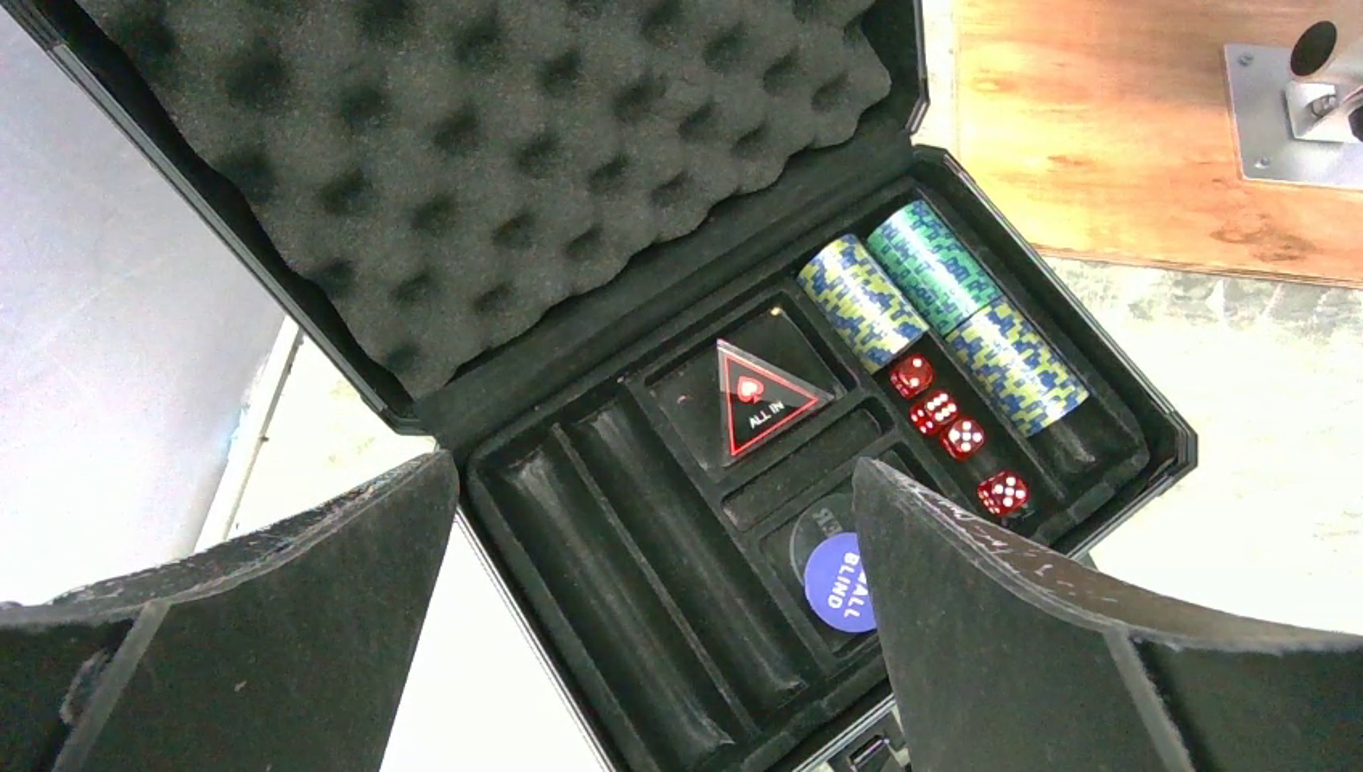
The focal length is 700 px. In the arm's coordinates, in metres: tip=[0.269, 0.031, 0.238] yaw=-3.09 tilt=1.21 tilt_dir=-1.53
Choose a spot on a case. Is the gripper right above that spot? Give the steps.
Case: at (632, 531)
Spot straight below the gripper: (651, 558)
Gap right in the image ~ -0.010 m
Gap up in the image ~ 0.014 m
Image right, in the arm's axes = (cos(yaw), sin(yaw)) = (cos(-3.09), sin(-3.09)) = (-0.999, -0.052)
Image up, in the arm's axes = (-sin(yaw), cos(yaw)) = (0.052, -0.999)
Move = gap right * image right + gap up * image up = -0.010 * (-0.999, -0.052) + 0.014 * (0.052, -0.999) = (0.011, -0.013) m
New position = tip + move = (0.269, 0.031) + (0.011, -0.013) = (0.280, 0.018) m
Length of the move = sqrt(0.011**2 + (-0.013)**2) = 0.017 m
Lined up (within 0.02 m)? 0.017 < 0.02, so yes
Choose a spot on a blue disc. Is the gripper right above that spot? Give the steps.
Blue disc: at (834, 574)
Spot straight below the gripper: (651, 558)
Gap right in the image ~ 0.091 m
Gap up in the image ~ -0.007 m
Image right, in the arm's axes = (cos(yaw), sin(yaw)) = (cos(-3.09), sin(-3.09)) = (-0.999, -0.052)
Image up, in the arm's axes = (-sin(yaw), cos(yaw)) = (0.052, -0.999)
Move = gap right * image right + gap up * image up = 0.091 * (-0.999, -0.052) + (-0.007) * (0.052, -0.999) = (-0.091, 0.002) m
New position = tip + move = (0.269, 0.031) + (-0.091, 0.002) = (0.178, 0.033) m
Length of the move = sqrt((-0.091)**2 + 0.002**2) = 0.091 m
Lined up (within 0.02 m)? 0.091 >= 0.02, so no
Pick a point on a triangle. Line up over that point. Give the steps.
Triangle: at (769, 401)
Spot straight below the gripper: (651, 558)
Gap right in the image ~ 0.060 m
Gap up in the image ~ 0.083 m
Image right, in the arm's axes = (cos(yaw), sin(yaw)) = (cos(-3.09), sin(-3.09)) = (-0.999, -0.052)
Image up, in the arm's axes = (-sin(yaw), cos(yaw)) = (0.052, -0.999)
Move = gap right * image right + gap up * image up = 0.060 * (-0.999, -0.052) + 0.083 * (0.052, -0.999) = (-0.056, -0.086) m
New position = tip + move = (0.269, 0.031) + (-0.056, -0.086) = (0.213, -0.055) m
Length of the move = sqrt((-0.056)**2 + (-0.086)**2) = 0.103 m
Lined up already (within 0.02 m)? 0.103 >= 0.02, so no
